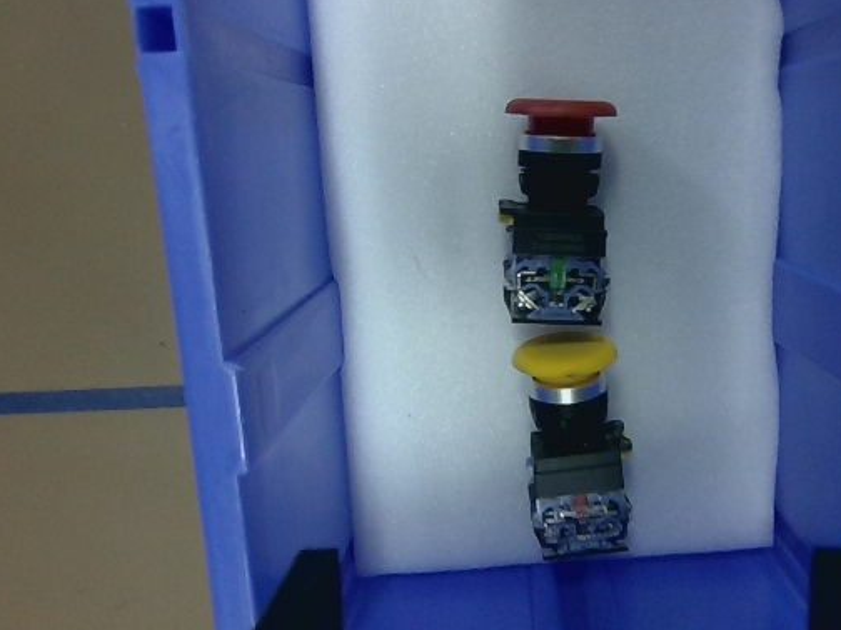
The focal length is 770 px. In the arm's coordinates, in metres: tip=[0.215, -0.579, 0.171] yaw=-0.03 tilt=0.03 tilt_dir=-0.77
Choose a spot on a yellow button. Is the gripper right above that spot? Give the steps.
Yellow button: pixel (559, 359)
Going straight down, the gripper lands at: (551, 403)
Error right in the picture ≈ 0.004 m
Error up in the picture ≈ 0.015 m
Picture right, in the arm's axes = (cos(yaw), sin(yaw)) = (cos(-0.03), sin(-0.03)) = (1.000, -0.030)
Picture up, in the arm's axes = (-sin(yaw), cos(yaw)) = (0.030, 1.000)
Move = error right × picture right + error up × picture up = 0.004 × (1.000, -0.030) + 0.015 × (0.030, 1.000) = (0.004, 0.015) m
New position = tip + move = (0.215, -0.579) + (0.004, 0.015) = (0.219, -0.564) m
Length of the move = √(0.004² + 0.015²) = 0.016 m
Lined up (within 0.02 m)? 0.016 < 0.02, so yes
